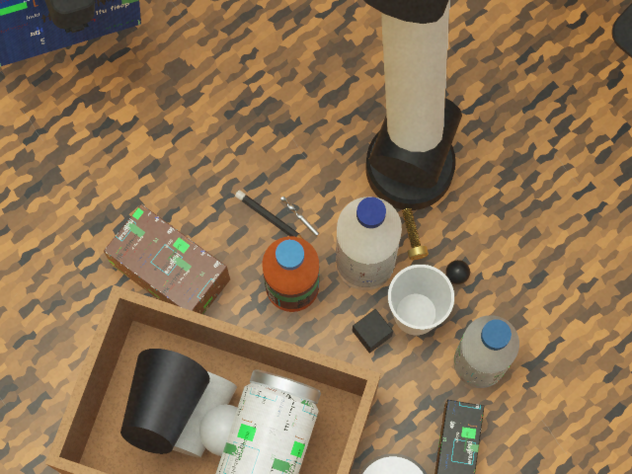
Operator: Distance of the bolt at (414, 237) from the lens?
(A) 169 centimetres
(B) 60 centimetres
(C) 282 centimetres
(D) 101 centimetres
Robot: A
Operator: What depth does the camera see the cup at (162, 399) at?
(A) 83 centimetres
(B) 149 centimetres
Robot: B
Operator: Could you estimate how far the jar at (271, 427) is from the camera?
(A) 75 centimetres
(B) 38 centimetres
(C) 148 centimetres
Robot: C
Operator: How far into the scene is the bottle at (486, 351), counting from the camera?
(A) 40 centimetres
(B) 62 centimetres
(C) 153 centimetres
(D) 98 centimetres
Robot: C
Operator: How far is the point at (329, 428) from me, looking through this camera?
(A) 164 centimetres
(B) 39 centimetres
(C) 336 centimetres
(D) 80 centimetres
Robot: A
Operator: Tell me the distance from the viewpoint to the point at (266, 351).
(A) 158 centimetres
(B) 343 centimetres
(C) 72 centimetres
(D) 745 centimetres
Robot: A
Operator: What is the distance between the camera and the point at (339, 198)?
(A) 98 centimetres
(B) 172 centimetres
Robot: B
Operator: Let me know the depth of the point at (355, 254).
(A) 313 centimetres
(B) 634 centimetres
(C) 154 centimetres
(D) 1286 centimetres
Robot: C
